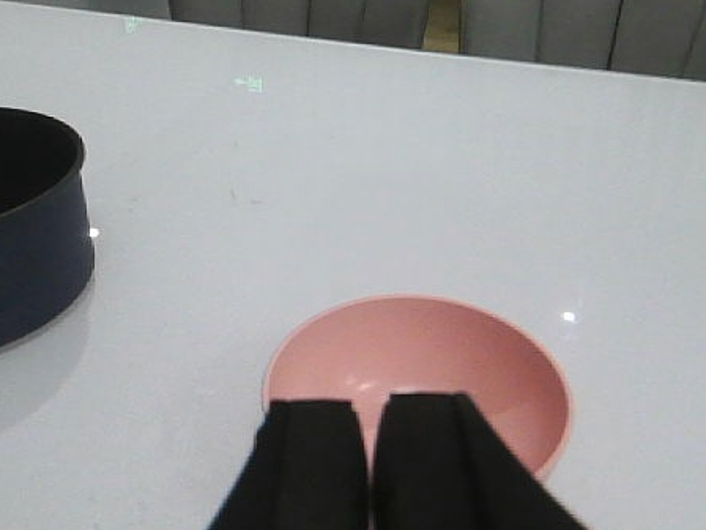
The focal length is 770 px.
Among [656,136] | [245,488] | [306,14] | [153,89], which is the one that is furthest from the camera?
[306,14]

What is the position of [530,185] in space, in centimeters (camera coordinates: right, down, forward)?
(14.3, -6.4, 62.5)

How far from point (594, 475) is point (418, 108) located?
45.8 centimetres

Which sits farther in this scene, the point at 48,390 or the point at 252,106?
the point at 252,106

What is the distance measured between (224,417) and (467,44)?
928 mm

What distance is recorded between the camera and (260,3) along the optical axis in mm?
1366

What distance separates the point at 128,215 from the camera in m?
0.57

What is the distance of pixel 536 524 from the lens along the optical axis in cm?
8.2

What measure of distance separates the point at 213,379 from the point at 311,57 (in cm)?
53.7

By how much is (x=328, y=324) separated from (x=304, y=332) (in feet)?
0.05

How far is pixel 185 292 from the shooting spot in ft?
1.61

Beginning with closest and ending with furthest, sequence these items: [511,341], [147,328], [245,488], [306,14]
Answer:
[245,488]
[511,341]
[147,328]
[306,14]

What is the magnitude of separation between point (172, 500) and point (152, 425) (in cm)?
5.0

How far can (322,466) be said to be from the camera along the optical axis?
0.09 metres

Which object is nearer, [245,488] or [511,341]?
[245,488]

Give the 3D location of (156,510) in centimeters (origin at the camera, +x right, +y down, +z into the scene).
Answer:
(-8.8, 11.0, 35.5)

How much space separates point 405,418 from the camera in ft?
0.34

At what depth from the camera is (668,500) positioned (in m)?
0.36

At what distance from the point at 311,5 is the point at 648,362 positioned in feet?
3.56

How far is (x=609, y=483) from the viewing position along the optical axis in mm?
373

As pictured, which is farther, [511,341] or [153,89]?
[153,89]

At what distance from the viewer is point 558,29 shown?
47.94 inches

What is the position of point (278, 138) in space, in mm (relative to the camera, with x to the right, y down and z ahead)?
(-67, -113, 688)
